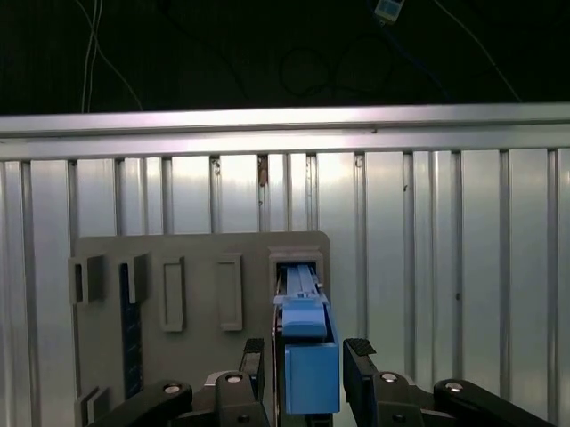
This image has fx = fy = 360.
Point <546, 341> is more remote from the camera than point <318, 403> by 161 mm.
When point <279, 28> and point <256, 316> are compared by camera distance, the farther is point <279, 28>.
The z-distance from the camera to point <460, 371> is 297 mm.
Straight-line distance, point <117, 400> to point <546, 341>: 362 mm.
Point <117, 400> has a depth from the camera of 288 mm.
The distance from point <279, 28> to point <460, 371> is 1105 mm.
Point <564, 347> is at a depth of 295 mm.
